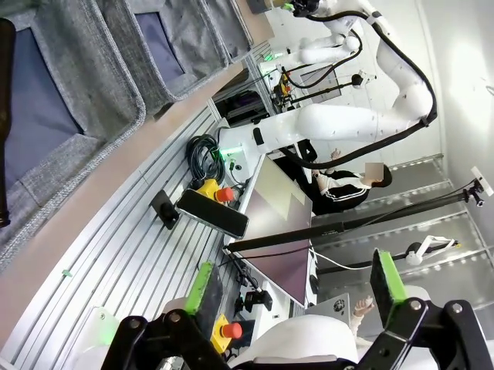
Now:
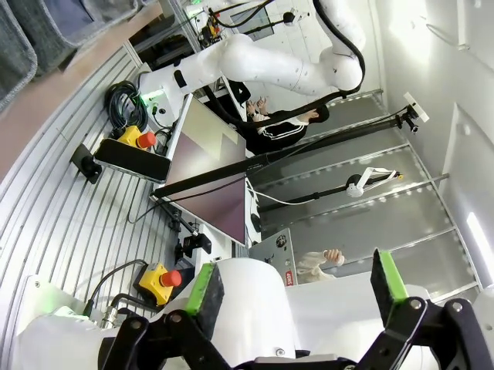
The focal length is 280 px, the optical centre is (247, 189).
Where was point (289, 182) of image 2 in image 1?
[346, 245]
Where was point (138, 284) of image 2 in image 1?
hidden
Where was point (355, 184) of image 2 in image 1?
[415, 252]
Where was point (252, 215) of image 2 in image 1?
[311, 276]
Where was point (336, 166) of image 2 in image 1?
[395, 232]
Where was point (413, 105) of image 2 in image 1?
[479, 179]
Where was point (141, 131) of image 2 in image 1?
[218, 185]
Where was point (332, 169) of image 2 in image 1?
[390, 235]
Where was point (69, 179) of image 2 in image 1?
[147, 222]
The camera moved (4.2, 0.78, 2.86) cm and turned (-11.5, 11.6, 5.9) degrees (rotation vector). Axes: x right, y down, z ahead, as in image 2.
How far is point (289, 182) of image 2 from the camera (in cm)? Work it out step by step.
In image 1: (346, 245)
Lens distortion: too large to triangulate
Depth ≈ 336.3 cm
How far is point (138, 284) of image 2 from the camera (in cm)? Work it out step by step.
In image 1: hidden, so can't triangulate
Depth ≈ 60.1 cm
